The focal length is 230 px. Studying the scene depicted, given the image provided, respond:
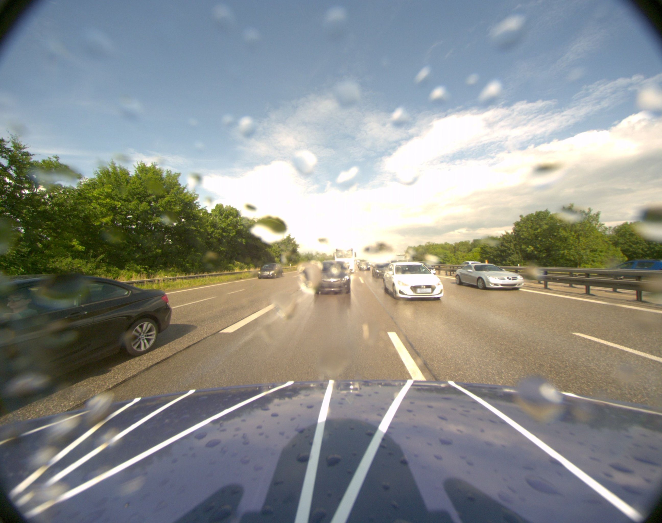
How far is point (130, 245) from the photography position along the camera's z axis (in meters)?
17.5

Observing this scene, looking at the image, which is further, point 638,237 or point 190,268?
point 638,237

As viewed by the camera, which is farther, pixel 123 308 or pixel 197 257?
pixel 197 257

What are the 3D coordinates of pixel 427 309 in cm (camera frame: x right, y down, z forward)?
(315, 151, 768)

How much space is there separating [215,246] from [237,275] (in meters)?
5.42

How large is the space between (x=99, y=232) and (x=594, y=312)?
2477 cm

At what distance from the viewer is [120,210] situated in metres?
16.2

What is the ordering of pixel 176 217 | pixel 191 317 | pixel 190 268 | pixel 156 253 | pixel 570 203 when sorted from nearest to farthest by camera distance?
pixel 191 317, pixel 156 253, pixel 176 217, pixel 190 268, pixel 570 203

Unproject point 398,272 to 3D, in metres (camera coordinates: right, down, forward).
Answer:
(3.19, 0.42, 11.21)

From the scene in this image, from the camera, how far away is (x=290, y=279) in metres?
23.0

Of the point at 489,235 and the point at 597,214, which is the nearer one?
the point at 597,214

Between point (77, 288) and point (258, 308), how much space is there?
5.46m

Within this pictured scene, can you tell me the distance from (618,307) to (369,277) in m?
16.8

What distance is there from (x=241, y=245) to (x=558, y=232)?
51.3 metres

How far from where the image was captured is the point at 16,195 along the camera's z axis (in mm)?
11494

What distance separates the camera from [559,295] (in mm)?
10144

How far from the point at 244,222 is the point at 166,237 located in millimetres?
11275

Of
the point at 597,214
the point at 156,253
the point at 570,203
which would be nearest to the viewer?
the point at 156,253

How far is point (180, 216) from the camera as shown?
65.8 ft

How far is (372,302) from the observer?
932cm

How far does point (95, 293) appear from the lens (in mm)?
3532

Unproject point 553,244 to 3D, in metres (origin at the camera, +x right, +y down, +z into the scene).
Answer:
(38.65, -3.39, 40.69)

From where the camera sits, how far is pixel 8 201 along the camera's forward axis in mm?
11260
